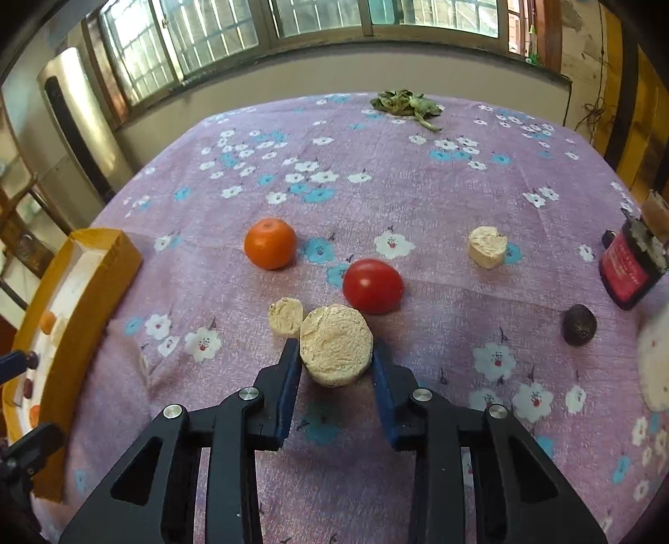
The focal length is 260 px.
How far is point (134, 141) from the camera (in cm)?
125.6
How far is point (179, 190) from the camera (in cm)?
28.5
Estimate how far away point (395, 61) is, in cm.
73.9
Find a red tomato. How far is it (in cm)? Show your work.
Location: (373, 286)
Edge pixels: (342, 286), (404, 286)
Span in pixels = 404 − 342 = 62 px
True span ≈ 3.3 cm
Distance = focal length × true span / span in pixels = 260 × 3.3 / 62 = 13.8 cm
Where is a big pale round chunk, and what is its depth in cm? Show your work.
Location: (337, 350)
Edge pixels: (300, 345), (373, 345)
Span in pixels = 373 − 300 = 73 px
True span ≈ 3.1 cm
Distance = focal length × true span / span in pixels = 260 × 3.1 / 73 = 11.0 cm
